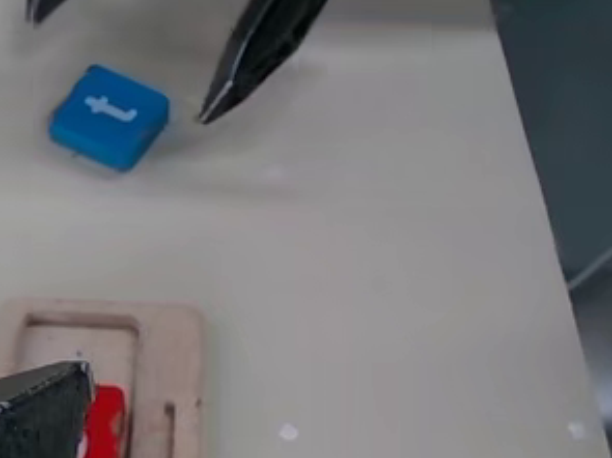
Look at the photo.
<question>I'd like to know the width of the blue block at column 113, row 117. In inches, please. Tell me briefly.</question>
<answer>Close to 1.2 inches.</answer>
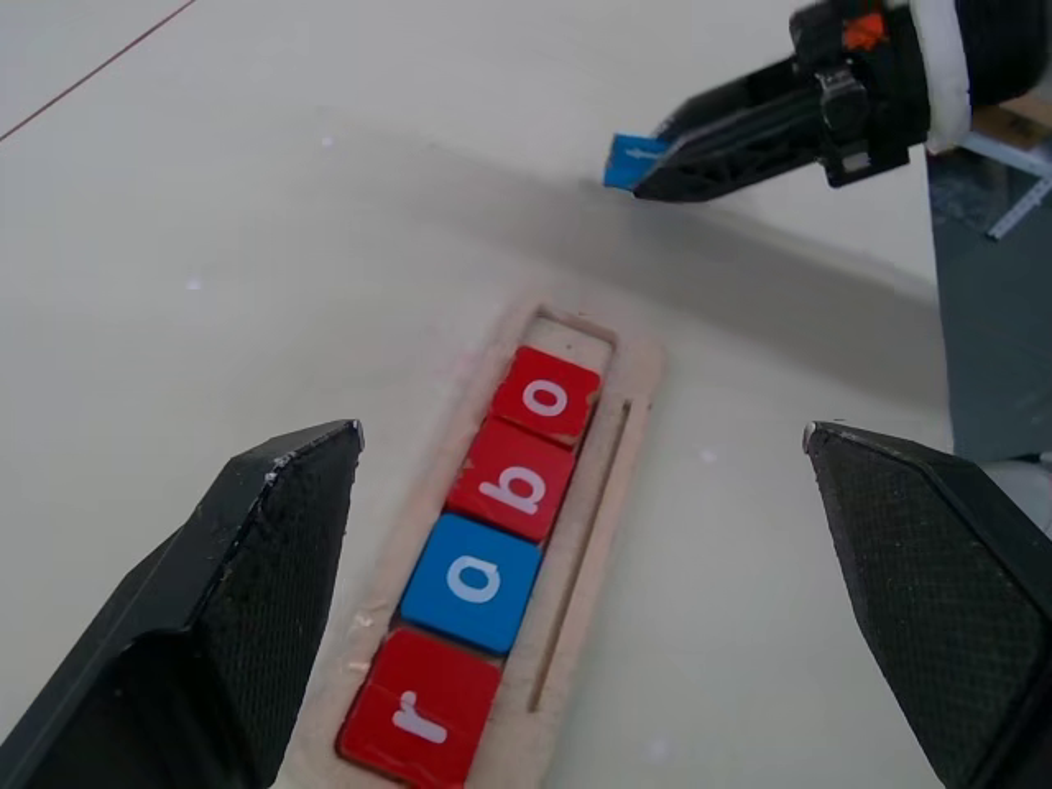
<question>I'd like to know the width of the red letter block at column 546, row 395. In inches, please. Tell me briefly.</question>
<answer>Close to 1.2 inches.</answer>
